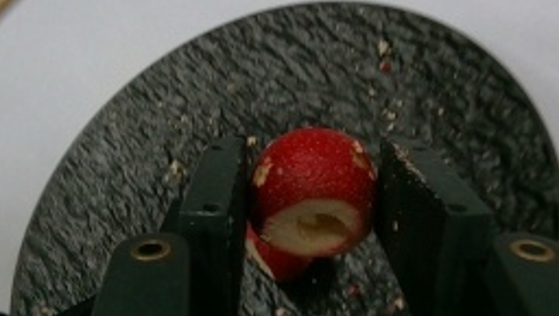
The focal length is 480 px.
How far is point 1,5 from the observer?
1.454 ft

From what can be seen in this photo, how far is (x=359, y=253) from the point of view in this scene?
0.528 ft

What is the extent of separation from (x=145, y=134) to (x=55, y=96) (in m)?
0.119

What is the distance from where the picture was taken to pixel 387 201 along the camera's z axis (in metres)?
0.098

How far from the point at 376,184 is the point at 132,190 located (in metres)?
0.142

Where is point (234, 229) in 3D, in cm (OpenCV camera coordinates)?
(-0.8, 1.2, 8.1)

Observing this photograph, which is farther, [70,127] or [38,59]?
[38,59]

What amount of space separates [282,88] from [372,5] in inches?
2.12

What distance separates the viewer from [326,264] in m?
0.164

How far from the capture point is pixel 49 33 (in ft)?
1.205

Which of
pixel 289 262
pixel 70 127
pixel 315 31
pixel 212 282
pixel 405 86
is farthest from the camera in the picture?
pixel 70 127

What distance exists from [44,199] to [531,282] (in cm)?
20.9

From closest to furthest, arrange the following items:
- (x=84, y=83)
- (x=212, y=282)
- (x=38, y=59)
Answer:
(x=212, y=282) → (x=84, y=83) → (x=38, y=59)

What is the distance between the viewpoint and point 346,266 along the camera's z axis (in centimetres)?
16.0

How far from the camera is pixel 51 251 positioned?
0.663 ft

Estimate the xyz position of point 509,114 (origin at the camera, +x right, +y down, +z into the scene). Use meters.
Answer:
(0.076, -0.014, 0.156)

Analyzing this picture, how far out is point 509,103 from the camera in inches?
6.22

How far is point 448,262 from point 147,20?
0.972ft

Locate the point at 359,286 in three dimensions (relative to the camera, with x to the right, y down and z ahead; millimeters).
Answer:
(26, 42, 154)

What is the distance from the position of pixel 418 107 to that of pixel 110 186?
5.50 inches

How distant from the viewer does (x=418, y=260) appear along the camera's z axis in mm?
83

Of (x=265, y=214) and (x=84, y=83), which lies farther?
(x=84, y=83)

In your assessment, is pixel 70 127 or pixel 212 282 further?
pixel 70 127
